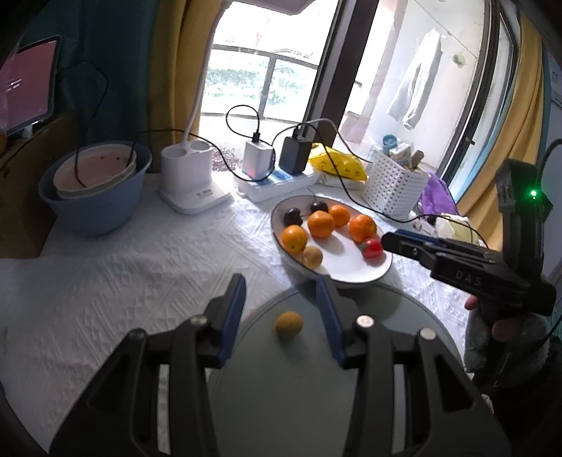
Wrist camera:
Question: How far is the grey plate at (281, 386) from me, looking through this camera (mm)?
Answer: 146

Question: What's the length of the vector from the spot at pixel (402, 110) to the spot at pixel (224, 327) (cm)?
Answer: 185.9

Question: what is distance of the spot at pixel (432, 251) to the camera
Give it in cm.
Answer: 13.6

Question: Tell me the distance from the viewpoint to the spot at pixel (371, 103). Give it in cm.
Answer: 179.8

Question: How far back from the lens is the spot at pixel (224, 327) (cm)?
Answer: 7.5

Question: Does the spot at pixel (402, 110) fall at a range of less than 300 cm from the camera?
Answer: yes

